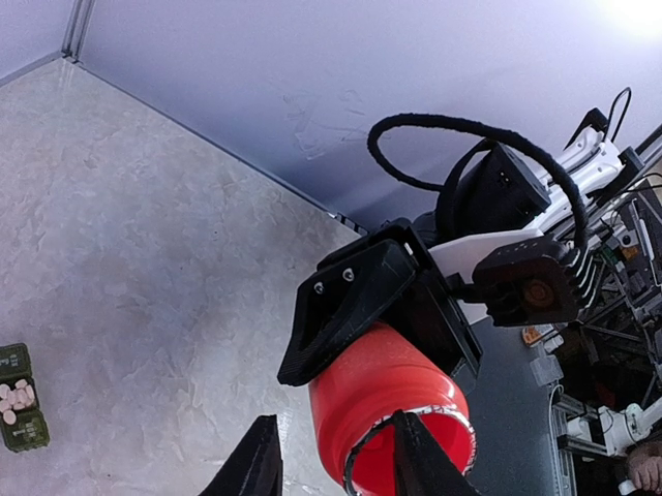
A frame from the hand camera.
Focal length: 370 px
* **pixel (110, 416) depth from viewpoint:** 25.9 cm
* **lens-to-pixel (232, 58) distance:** 54.3 cm
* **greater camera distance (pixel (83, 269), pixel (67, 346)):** pixel (83, 269)
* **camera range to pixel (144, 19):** 49.8 cm
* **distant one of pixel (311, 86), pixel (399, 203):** pixel (399, 203)
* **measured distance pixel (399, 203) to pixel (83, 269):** 55.1 cm
